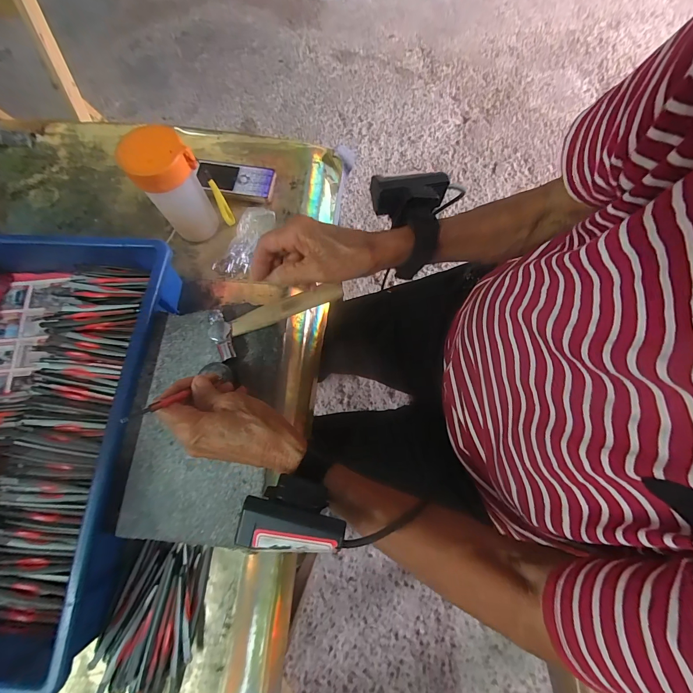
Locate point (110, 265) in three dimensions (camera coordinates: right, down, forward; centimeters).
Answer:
(-30.0, -10.2, 41.6)

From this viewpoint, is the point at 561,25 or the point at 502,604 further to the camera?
the point at 561,25

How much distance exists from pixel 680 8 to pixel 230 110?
199.3 centimetres

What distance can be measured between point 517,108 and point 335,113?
27.35 inches

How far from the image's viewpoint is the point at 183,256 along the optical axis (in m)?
0.464

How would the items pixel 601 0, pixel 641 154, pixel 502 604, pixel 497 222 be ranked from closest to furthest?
pixel 641 154, pixel 502 604, pixel 497 222, pixel 601 0

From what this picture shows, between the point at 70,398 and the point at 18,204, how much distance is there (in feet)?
1.144

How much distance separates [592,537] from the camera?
7.79 inches

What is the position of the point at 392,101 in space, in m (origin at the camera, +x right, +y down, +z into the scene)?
(0.182, -0.963, 1.287)

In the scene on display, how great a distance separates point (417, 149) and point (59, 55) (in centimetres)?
104.0

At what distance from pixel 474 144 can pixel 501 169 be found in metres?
0.142

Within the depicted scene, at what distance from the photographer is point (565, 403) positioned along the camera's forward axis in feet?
0.704

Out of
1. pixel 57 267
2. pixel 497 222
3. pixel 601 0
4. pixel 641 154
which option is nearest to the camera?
pixel 641 154

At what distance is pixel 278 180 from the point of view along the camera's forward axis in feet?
1.635

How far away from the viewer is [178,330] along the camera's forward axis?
0.369 metres

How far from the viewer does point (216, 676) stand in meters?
0.313

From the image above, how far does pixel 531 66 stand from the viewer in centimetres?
132.4

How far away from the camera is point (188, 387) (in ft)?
0.914

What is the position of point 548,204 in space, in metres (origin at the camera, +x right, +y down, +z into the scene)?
(0.188, -0.132, 0.304)

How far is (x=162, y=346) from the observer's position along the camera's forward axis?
1.191 feet

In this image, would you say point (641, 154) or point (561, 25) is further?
point (561, 25)

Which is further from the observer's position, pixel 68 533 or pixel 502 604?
pixel 68 533

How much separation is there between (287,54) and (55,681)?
1.856 metres
